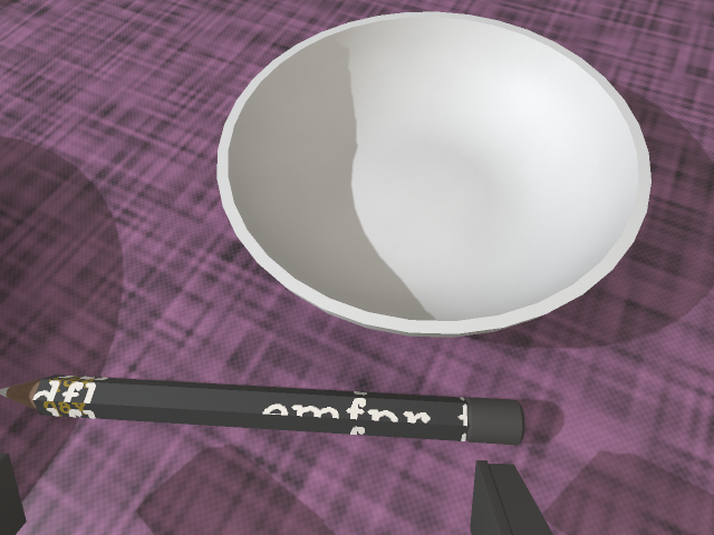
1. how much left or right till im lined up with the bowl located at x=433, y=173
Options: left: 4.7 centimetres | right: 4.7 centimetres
right: 4.7 centimetres
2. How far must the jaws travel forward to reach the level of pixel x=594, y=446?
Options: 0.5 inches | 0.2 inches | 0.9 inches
0.9 inches
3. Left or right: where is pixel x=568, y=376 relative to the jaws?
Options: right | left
right
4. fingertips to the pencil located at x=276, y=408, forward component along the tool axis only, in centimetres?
2.2 centimetres.
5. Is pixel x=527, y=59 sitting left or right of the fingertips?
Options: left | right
right
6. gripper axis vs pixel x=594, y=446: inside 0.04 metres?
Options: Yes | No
No
